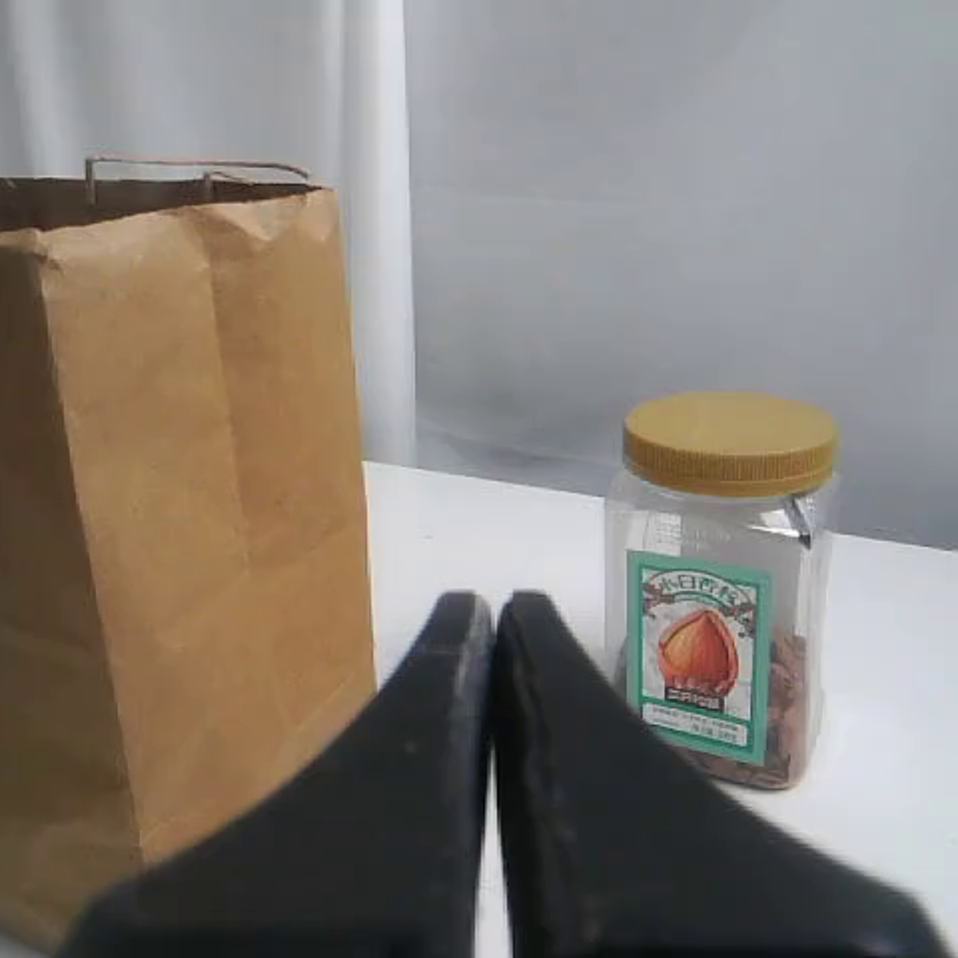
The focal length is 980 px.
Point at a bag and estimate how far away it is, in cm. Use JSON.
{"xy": [84, 519], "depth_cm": 29.2}
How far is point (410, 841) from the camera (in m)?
0.064
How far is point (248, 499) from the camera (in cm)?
35.7
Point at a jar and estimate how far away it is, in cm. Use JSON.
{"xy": [721, 583], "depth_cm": 42.2}
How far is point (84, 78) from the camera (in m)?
0.947
